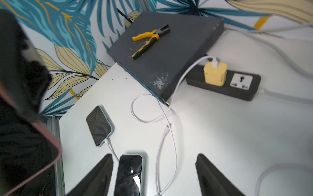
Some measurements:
Operator: Could you work out how far sideways the hand has to go to line up with the yellow charger located at (215, 74)? In m, please.
Robot: right by 0.131
Operator: What's the approach-axis offset to the yellow charger located at (215, 74) from the fingertips? In m, please. Leave out the unit.
Robot: 0.170
